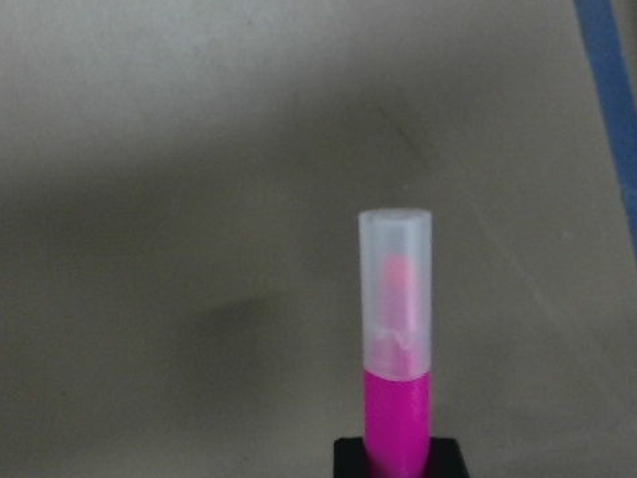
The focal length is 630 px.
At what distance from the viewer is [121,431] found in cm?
20.6

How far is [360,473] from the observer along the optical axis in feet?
0.456

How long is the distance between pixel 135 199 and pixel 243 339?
0.053 meters

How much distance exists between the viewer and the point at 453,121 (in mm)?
176

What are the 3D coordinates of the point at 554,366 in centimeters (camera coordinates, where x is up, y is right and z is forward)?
(-3.9, 7.3, 19.0)

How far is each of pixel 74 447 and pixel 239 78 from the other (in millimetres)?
130

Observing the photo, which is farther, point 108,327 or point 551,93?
point 108,327

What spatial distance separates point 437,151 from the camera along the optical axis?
7.02 inches

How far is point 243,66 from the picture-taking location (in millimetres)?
177

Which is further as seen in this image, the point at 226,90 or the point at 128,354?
the point at 128,354

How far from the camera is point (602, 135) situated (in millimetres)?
173

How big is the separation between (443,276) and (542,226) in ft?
0.105

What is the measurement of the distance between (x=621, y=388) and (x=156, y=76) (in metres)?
0.167

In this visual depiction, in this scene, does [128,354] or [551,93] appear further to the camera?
[128,354]

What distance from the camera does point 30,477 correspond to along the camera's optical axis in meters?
0.213

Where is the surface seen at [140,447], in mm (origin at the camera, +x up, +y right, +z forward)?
(-68, -58, 207)

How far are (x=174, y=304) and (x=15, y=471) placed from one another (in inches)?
3.23

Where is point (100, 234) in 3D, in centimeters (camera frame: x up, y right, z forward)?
(0.1, -6.5, 19.2)

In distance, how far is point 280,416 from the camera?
20.0 centimetres

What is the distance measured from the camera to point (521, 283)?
18.5 centimetres

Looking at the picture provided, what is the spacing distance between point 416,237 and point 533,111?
63 mm
